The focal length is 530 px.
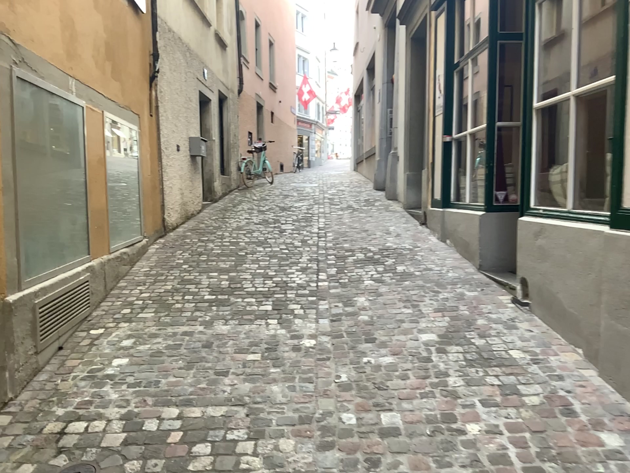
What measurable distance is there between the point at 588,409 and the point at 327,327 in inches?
66.0

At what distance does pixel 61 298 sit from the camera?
3426mm

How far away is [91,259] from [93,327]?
61 cm

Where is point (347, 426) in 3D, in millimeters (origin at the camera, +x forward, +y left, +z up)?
(2443, -173, -880)

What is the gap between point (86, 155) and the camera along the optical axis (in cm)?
413

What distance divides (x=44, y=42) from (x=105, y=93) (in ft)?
4.39

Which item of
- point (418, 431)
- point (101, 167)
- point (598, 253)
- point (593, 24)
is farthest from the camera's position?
point (101, 167)

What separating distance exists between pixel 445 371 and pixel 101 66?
3725 millimetres

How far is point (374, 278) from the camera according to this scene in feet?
15.6

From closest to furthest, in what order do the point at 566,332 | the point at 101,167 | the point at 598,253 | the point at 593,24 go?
the point at 598,253 → the point at 566,332 → the point at 593,24 → the point at 101,167

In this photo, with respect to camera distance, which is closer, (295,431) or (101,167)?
(295,431)

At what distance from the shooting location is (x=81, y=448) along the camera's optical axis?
7.73 ft

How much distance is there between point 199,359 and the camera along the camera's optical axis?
10.5ft

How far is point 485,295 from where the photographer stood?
4125 millimetres

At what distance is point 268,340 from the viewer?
347 cm

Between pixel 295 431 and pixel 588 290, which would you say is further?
pixel 588 290

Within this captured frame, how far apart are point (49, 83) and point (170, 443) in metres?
2.40

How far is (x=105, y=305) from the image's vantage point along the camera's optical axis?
13.9 feet

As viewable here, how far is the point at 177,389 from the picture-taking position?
2855 mm

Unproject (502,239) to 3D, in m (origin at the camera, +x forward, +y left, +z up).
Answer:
(4.55, -1.67, -0.02)

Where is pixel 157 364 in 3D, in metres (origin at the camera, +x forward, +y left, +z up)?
(3.16, 0.92, -0.77)

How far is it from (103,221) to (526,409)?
11.5 feet
